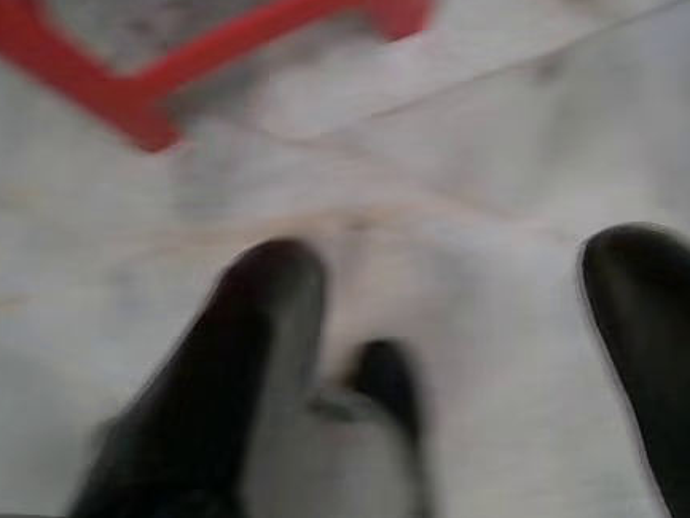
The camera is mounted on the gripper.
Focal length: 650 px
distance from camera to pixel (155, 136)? About 65 centimeters
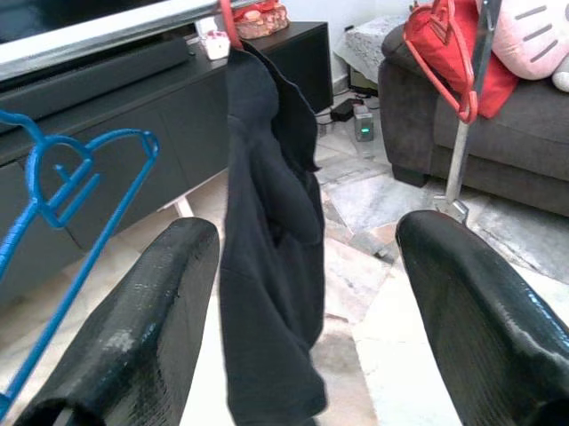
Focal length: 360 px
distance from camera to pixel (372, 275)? About 109 centimeters
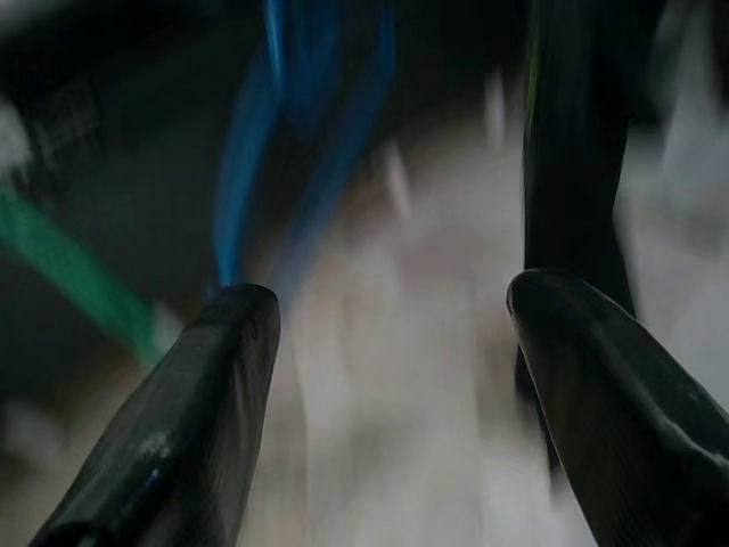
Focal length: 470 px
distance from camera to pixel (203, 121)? About 89 centimeters
